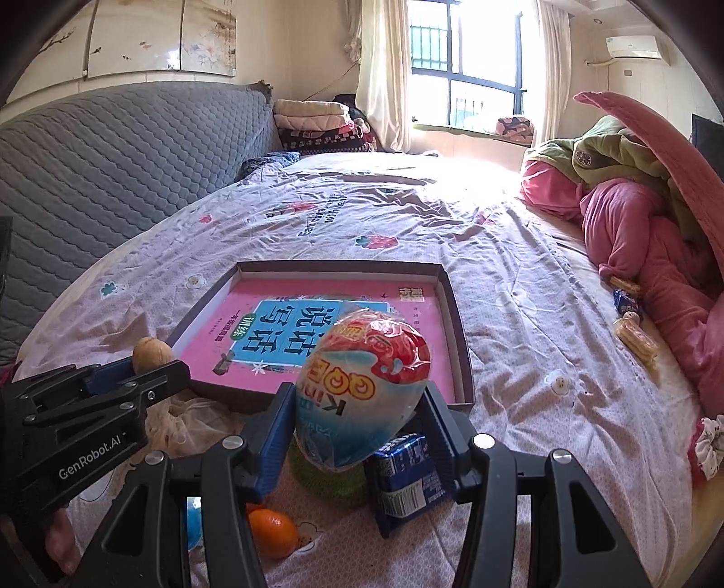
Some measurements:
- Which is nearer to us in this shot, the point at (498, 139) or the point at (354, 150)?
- That would be the point at (354, 150).
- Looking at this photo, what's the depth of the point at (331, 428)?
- About 9.1 cm from the camera.
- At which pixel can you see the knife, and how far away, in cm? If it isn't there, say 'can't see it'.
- can't see it
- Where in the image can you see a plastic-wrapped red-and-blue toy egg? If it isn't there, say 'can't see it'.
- (362, 389)
